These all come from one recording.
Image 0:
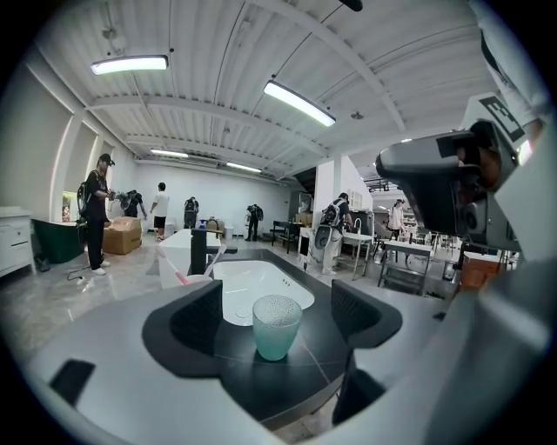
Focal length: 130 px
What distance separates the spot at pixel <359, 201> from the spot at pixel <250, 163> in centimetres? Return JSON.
{"estimate_cm": 426}
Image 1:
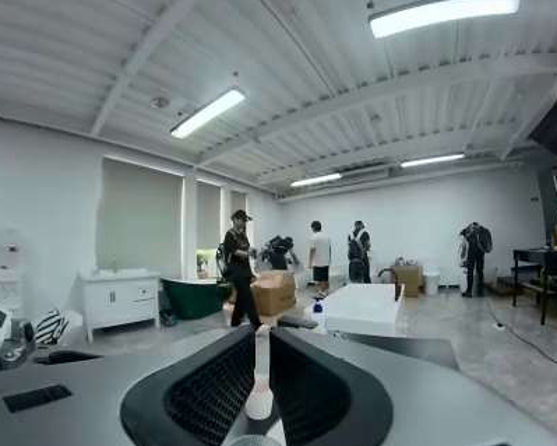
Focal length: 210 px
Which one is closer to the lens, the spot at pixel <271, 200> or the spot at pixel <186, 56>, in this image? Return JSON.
{"estimate": "spot at pixel <186, 56>"}
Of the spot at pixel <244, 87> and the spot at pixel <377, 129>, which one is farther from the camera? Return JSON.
{"estimate": "spot at pixel <377, 129>"}
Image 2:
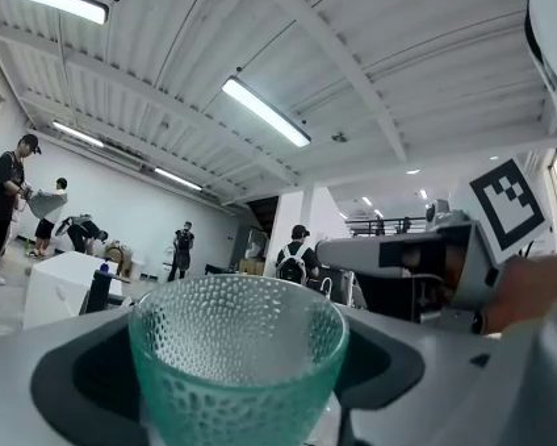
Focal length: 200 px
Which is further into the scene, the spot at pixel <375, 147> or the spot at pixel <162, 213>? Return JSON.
{"estimate": "spot at pixel <162, 213>"}
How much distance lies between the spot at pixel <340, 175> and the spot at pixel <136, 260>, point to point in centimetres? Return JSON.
{"estimate_cm": 447}
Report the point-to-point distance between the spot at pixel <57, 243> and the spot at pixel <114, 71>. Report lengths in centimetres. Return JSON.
{"estimate_cm": 375}
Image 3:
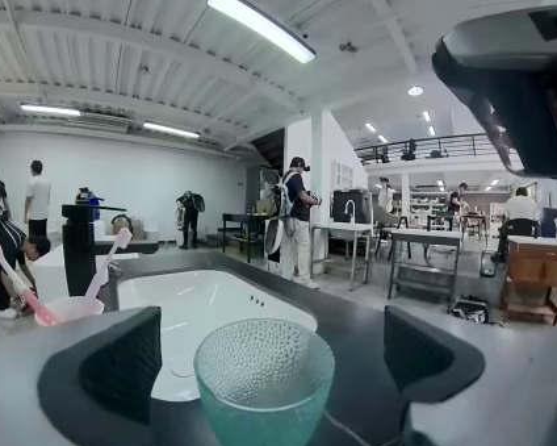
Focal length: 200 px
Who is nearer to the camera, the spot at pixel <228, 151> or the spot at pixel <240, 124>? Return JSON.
{"estimate": "spot at pixel <240, 124>"}
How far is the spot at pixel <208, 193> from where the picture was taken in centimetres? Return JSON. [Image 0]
{"estimate_cm": 411}
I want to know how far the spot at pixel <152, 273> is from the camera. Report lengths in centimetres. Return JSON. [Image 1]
{"estimate_cm": 271}
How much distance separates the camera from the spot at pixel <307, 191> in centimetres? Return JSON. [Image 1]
{"estimate_cm": 503}
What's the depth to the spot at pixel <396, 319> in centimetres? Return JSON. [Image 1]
{"estimate_cm": 144}
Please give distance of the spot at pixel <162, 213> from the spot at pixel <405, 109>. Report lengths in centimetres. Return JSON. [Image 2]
{"estimate_cm": 480}
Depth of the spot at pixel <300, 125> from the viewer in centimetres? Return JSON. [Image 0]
{"estimate_cm": 231}
